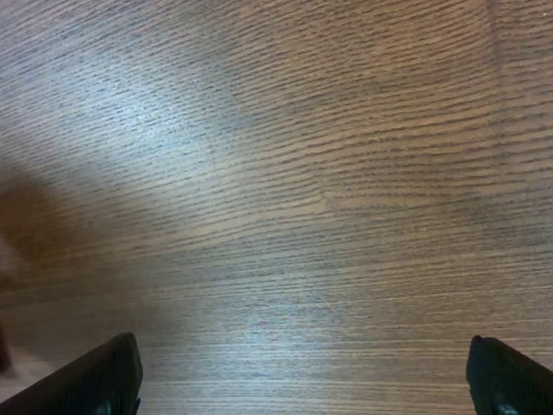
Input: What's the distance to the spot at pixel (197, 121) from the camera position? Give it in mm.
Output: Approximately 185 mm.
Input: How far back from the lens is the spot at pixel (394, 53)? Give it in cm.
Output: 14.7 cm, roughly.
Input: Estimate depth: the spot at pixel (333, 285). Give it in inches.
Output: About 7.4 in from the camera.
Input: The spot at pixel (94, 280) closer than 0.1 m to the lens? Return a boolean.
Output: false
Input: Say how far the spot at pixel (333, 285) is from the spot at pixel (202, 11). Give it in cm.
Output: The distance is about 13.4 cm.
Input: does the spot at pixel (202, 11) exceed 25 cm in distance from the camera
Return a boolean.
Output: false
